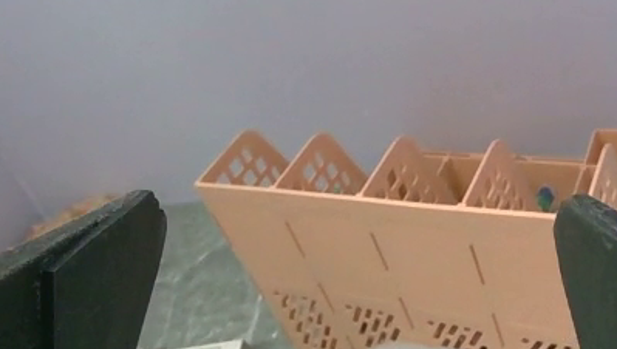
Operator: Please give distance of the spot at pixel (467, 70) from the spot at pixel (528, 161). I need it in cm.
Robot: 13.3
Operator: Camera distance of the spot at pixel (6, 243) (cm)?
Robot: 113.4
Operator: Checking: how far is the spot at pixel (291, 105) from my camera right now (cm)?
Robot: 90.3
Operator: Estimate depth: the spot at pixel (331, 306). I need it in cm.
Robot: 61.3
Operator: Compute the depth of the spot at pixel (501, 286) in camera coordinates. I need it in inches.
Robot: 18.5
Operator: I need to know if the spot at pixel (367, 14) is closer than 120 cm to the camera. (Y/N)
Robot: Y
